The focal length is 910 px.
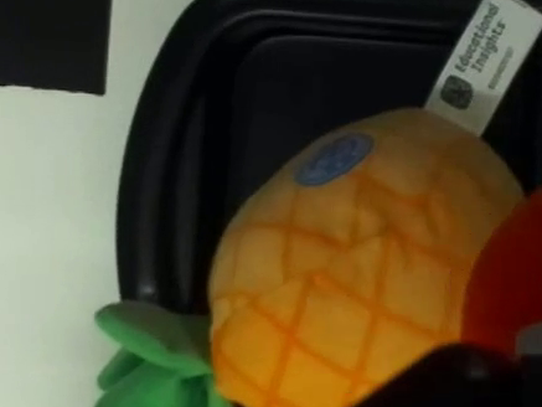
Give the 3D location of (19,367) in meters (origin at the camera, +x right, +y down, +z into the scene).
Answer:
(-0.084, 0.057, 0.344)

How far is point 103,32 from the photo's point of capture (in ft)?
1.08

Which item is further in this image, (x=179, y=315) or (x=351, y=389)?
(x=179, y=315)

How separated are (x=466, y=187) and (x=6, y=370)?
0.613ft

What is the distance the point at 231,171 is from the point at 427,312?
0.347 feet

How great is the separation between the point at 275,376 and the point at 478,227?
0.218 feet

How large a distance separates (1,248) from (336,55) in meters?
0.14

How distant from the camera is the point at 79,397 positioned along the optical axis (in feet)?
1.11

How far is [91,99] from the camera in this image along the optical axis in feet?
1.09

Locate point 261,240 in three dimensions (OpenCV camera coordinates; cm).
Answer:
(-0.2, 1.0, 25.2)

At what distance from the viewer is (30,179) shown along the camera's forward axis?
339 mm

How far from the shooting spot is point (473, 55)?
0.27 meters

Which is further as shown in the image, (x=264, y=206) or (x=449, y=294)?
(x=264, y=206)

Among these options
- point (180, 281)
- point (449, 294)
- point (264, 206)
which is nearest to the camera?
point (449, 294)

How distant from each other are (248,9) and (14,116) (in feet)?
0.32

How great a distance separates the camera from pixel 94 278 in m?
0.34

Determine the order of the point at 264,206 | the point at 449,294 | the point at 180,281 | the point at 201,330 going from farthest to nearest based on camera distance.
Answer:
1. the point at 180,281
2. the point at 201,330
3. the point at 264,206
4. the point at 449,294

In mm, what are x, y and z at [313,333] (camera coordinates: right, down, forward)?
(11, 34, 239)

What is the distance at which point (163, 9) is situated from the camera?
1.061 ft

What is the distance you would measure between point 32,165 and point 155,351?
106 mm

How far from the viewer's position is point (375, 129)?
25.6 cm

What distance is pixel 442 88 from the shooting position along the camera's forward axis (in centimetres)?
27.9

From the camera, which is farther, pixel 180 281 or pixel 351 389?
pixel 180 281
